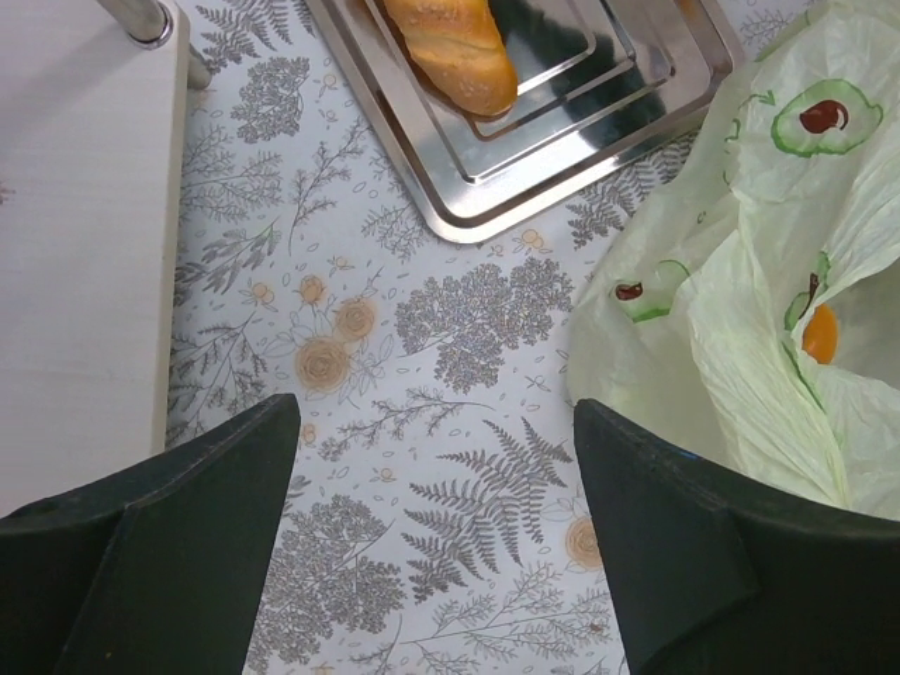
In order to be centred horizontally, the pale green bag seen at (776, 225) would have to be shifted to the left.
In the camera's frame, moving the metal tray seen at (620, 76) to where the pale green bag seen at (776, 225) is takes 1.3 inches to the right, 5.4 inches down and 5.3 inches back.
